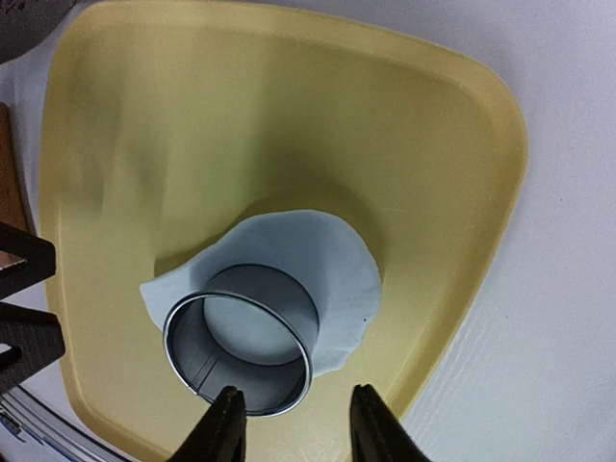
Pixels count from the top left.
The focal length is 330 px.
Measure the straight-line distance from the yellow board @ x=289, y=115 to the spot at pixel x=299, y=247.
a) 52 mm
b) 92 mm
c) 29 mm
a)

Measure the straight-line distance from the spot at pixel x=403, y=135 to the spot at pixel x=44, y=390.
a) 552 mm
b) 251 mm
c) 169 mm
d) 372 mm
d)

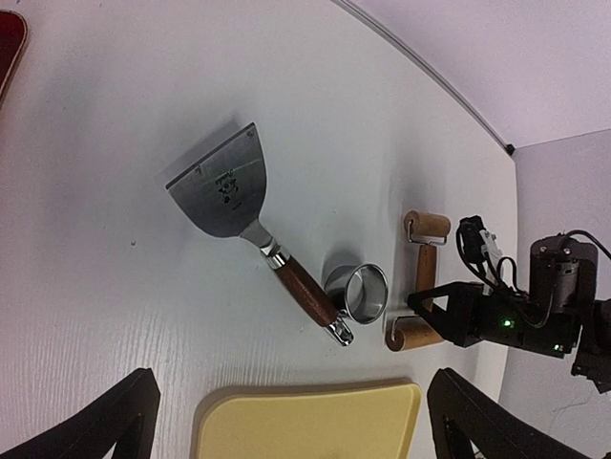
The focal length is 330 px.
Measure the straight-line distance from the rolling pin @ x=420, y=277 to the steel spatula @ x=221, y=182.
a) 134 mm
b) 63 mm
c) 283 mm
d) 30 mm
c)

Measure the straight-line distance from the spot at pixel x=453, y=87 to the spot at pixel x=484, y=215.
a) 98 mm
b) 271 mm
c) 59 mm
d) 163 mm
b)

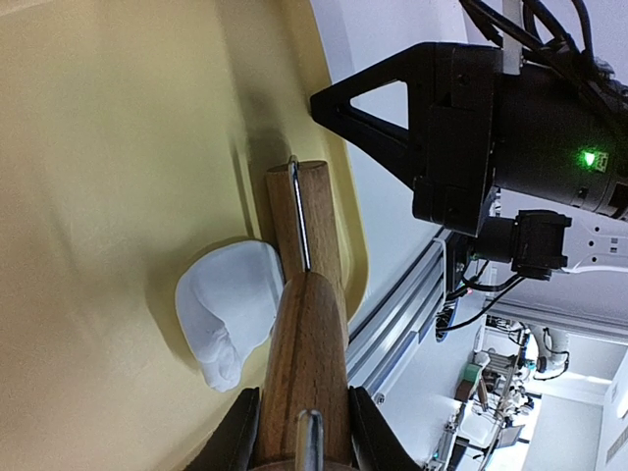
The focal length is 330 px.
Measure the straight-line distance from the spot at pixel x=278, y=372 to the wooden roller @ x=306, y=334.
17 mm.

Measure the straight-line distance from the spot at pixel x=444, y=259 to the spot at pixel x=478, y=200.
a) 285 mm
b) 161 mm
a)

